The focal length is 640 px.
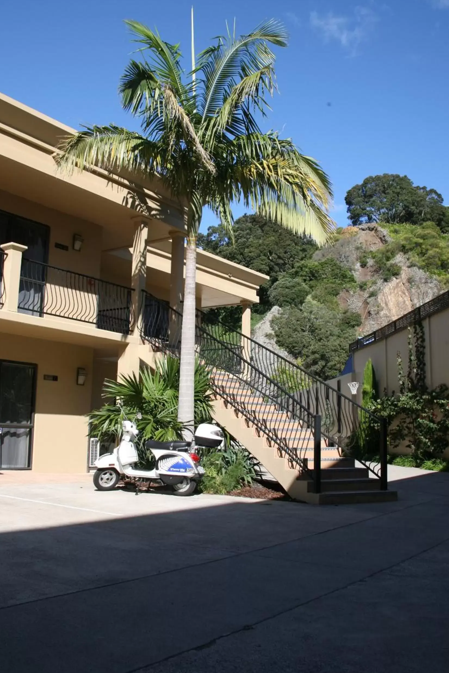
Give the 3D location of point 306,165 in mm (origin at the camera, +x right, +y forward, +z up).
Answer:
(1351, 10409, 2828)

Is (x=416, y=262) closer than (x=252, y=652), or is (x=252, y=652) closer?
(x=252, y=652)

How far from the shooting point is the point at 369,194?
7517 centimetres

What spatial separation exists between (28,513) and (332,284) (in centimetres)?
4467

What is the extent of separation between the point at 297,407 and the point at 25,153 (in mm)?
7980

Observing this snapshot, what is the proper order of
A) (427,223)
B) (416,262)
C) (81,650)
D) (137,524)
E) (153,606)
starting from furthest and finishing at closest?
(427,223) > (416,262) > (137,524) > (153,606) > (81,650)

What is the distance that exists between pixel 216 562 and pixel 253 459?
5.61 metres

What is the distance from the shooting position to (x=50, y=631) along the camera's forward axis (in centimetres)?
348

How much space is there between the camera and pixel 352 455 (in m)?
12.7

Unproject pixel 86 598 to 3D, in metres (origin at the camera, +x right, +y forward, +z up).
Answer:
(-0.89, 4.16, -1.68)

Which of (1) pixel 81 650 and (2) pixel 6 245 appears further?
(2) pixel 6 245

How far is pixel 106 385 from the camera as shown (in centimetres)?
1412

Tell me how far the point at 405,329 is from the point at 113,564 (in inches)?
567

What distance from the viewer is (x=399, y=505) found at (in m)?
9.11

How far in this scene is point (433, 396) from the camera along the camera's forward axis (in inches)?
614

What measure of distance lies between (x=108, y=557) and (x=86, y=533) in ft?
3.61

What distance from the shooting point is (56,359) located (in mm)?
13163

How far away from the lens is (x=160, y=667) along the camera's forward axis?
3047mm

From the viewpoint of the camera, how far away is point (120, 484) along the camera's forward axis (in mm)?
10576

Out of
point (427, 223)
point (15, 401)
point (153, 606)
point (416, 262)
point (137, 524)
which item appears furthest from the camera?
point (427, 223)

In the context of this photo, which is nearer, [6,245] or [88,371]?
[6,245]

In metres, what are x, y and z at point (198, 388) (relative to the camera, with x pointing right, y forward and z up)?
(-0.44, 10.80, -0.88)

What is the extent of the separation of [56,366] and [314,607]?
9945mm
